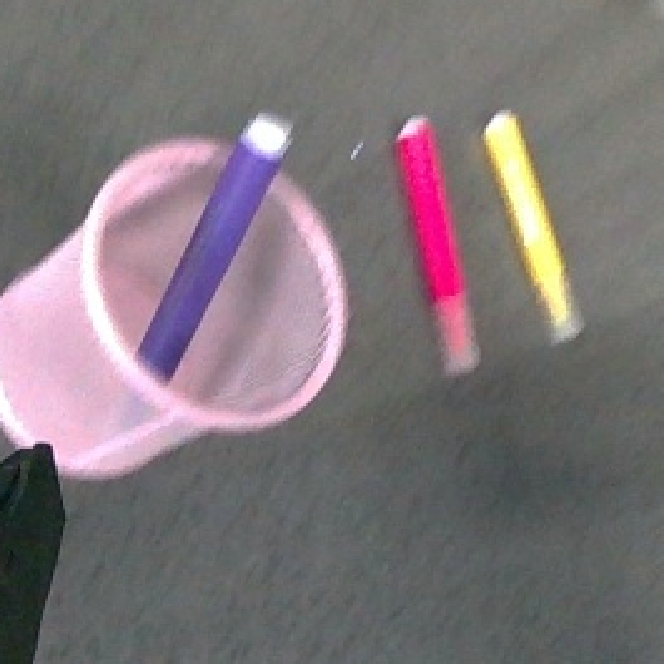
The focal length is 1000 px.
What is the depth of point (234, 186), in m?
0.291
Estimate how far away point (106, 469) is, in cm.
34.4
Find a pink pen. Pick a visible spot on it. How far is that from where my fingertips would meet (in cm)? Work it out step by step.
Where the fingertips would meet: pixel (451, 491), depth: about 10.2 cm
Pink pen: pixel (417, 141), depth: about 54.6 cm
Forward = object depth - fingertip depth = 54.6 - 10.2 = 44.4 cm
Right of the fingertips: about 2.0 cm
Down from the fingertips: about -9.7 cm
Straight-line distance = sqrt(forward^2 + right^2 + down^2) = sqrt(44.4^2 + 2.0^2 + (-9.7)^2) = 45.5 cm
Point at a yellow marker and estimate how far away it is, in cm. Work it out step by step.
Position in the image: (504, 141)
Edge pixels: (495, 117), (569, 338)
Size in pixels = sqrt((569 - 495)^2 + (338 - 117)^2) = 233 px
True size: about 14.1 cm
Distance = focal length * true size / size in pixels = 1000 * 14.1 / 233 = 60.5 cm
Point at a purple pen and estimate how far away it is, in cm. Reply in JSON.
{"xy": [254, 159], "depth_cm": 29.0}
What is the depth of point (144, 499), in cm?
36.6
